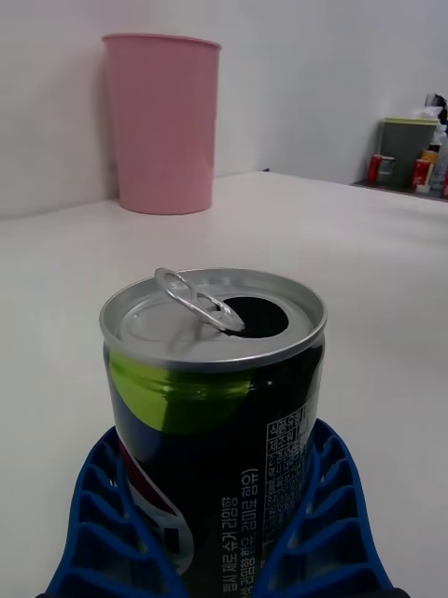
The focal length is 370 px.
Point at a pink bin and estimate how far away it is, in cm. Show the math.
Pixel: (161, 122)
Edges: (111, 122), (215, 127)
Apparent span = √((215 - 111)² + (127 - 122)²) = 104 px
Actual span ≈ 15.0 cm
Distance from the camera = focal length · actual span / apparent span = 370 · 15.0 / 104 = 53.4 cm
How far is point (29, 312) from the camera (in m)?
0.301
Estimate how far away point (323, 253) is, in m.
0.442
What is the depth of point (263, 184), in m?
0.788
